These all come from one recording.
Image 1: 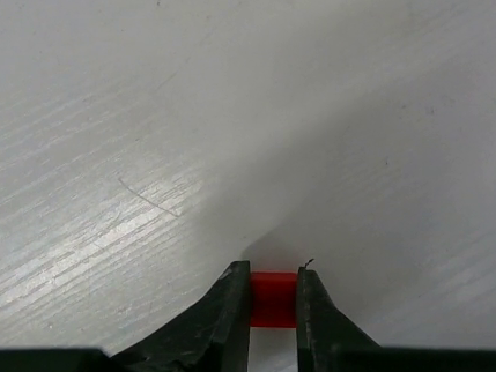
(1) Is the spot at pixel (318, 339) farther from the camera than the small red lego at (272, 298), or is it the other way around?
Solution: the small red lego at (272, 298)
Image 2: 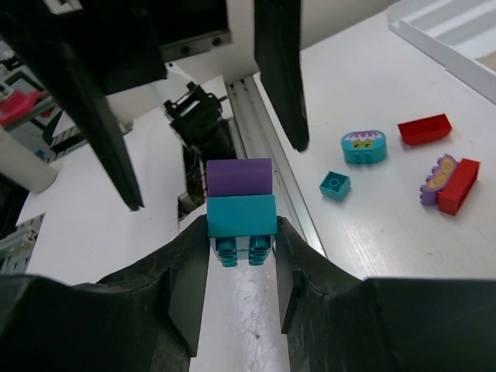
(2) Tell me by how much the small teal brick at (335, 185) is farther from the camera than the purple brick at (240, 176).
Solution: 278 mm
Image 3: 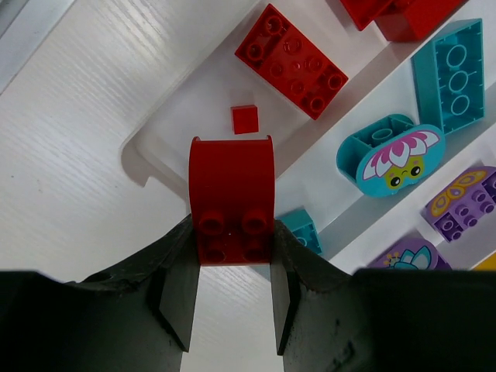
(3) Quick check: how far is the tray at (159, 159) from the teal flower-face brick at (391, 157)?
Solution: 152 mm
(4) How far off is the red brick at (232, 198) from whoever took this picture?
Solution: 116 mm
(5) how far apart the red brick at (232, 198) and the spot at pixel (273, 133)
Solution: 104 mm
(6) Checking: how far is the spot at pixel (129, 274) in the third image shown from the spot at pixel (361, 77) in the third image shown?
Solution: 182 mm
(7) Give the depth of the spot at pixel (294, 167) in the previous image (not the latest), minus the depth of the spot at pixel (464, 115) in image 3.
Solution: 298 mm
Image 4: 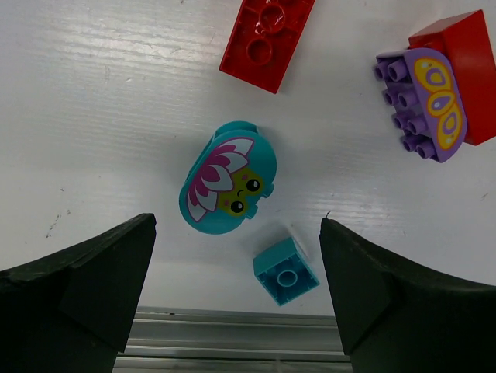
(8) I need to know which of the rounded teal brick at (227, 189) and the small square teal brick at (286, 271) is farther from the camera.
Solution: the small square teal brick
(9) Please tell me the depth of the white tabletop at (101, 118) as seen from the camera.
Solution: 176 mm
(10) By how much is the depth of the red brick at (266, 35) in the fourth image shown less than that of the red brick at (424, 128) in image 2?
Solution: 279 mm
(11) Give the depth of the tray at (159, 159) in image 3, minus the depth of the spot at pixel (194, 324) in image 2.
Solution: 98 mm
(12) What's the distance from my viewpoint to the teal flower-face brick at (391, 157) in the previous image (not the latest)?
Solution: 196 mm
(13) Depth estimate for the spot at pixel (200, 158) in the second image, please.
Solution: 587 mm
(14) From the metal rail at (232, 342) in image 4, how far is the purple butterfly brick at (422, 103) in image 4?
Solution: 229 mm
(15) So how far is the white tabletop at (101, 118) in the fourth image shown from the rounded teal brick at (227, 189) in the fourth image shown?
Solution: 87 mm
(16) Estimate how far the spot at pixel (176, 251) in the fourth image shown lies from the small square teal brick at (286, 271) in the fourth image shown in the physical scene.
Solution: 76 mm
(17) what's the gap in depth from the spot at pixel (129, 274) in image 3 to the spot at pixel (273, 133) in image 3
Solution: 132 mm
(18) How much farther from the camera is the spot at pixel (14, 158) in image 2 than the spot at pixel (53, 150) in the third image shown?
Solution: 530 mm
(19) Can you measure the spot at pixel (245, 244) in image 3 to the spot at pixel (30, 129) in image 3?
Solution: 156 mm
